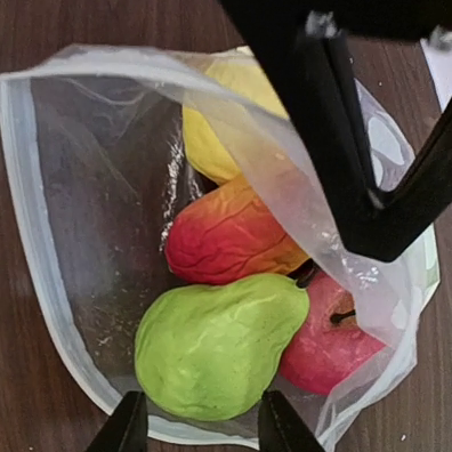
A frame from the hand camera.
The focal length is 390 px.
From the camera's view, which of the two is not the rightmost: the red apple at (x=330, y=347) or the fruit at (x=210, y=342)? the fruit
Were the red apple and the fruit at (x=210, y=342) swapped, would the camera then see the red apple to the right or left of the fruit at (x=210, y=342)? left
